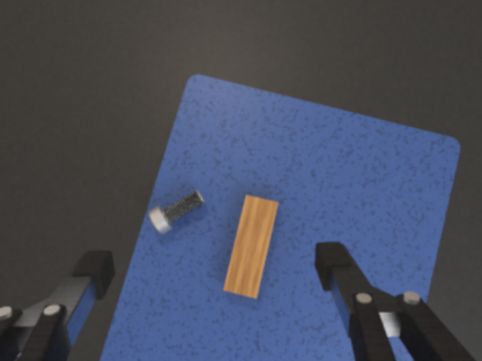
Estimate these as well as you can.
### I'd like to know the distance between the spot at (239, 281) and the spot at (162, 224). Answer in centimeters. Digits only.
10.7

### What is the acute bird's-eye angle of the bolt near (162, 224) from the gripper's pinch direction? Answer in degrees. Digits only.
28

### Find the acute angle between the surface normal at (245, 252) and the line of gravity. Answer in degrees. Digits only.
0

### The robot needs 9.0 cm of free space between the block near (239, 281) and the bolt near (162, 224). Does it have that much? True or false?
False

